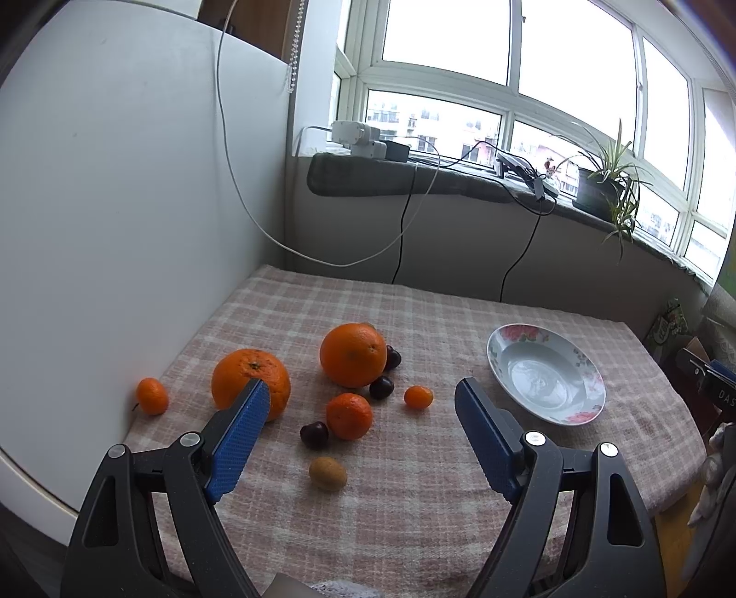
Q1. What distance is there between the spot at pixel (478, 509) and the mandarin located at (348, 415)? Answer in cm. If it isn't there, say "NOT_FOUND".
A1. 13.8 cm

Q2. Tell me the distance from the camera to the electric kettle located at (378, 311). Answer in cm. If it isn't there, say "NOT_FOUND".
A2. NOT_FOUND

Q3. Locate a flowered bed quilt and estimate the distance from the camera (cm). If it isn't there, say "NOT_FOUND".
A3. NOT_FOUND

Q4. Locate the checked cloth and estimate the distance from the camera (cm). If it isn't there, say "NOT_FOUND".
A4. (414, 506), 17.7 cm

